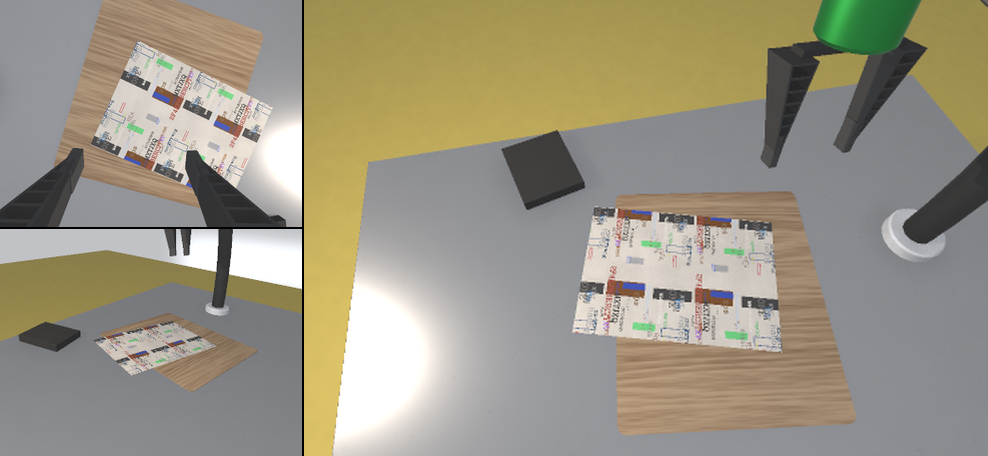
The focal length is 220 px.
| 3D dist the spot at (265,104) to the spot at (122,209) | 34.8 cm. |
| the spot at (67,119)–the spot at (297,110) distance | 45.1 cm. |
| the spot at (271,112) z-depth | 46.3 cm. |
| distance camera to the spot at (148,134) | 42.3 cm. |
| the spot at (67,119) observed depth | 39.7 cm. |
